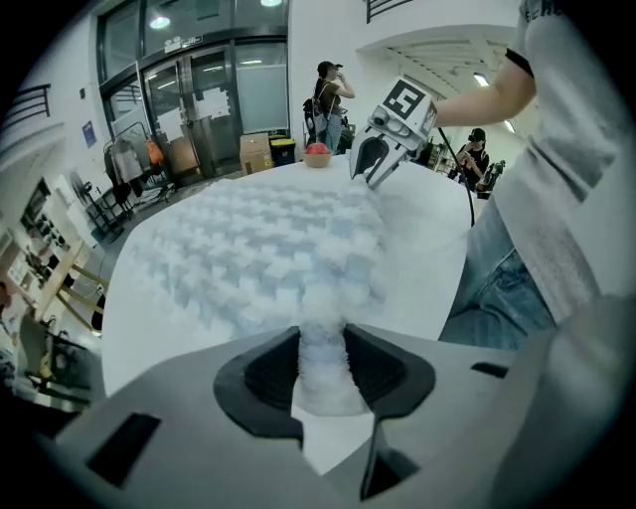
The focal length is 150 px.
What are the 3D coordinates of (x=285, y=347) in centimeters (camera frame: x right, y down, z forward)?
(-2.1, 5.9, 8.2)

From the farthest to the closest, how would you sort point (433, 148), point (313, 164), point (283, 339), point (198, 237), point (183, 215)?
1. point (433, 148)
2. point (313, 164)
3. point (183, 215)
4. point (198, 237)
5. point (283, 339)

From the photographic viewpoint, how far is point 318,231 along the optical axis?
0.739 ft

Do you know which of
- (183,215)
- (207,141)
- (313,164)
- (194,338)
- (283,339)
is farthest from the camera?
(207,141)

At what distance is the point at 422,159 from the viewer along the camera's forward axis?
3318 millimetres

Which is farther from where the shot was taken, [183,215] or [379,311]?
[183,215]

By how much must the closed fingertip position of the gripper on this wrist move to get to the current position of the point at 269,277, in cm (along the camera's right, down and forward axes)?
(-6.5, -2.3, 5.7)

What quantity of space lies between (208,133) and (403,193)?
3.582 meters

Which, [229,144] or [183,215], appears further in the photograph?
[229,144]

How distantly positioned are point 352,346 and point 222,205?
1.124 ft

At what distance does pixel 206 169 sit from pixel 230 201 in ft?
11.322

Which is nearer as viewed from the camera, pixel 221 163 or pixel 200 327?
pixel 200 327

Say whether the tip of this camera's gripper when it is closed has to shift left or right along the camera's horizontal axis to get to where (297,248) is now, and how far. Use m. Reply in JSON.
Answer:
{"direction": "left", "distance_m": 0.037}

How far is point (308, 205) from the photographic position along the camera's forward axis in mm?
278

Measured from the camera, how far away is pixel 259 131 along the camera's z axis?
96.96 inches

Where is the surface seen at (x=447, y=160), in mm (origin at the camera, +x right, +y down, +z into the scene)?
(4085, -2907, 3490)

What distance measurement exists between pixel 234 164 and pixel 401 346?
146.15 inches

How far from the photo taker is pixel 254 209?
10.48 inches

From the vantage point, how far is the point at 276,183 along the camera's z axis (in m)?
0.377

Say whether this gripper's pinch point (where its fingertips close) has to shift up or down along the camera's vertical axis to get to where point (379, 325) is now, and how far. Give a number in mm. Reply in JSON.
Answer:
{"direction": "down", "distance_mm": 25}

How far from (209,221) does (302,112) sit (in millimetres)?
3271

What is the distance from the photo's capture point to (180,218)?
256mm

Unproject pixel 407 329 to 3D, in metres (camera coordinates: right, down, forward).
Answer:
(0.096, 0.085, 0.140)

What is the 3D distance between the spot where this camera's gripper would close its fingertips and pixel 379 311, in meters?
0.074

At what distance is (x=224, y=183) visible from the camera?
0.380m

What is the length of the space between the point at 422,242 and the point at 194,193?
322.5 cm

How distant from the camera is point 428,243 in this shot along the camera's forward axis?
23.5cm
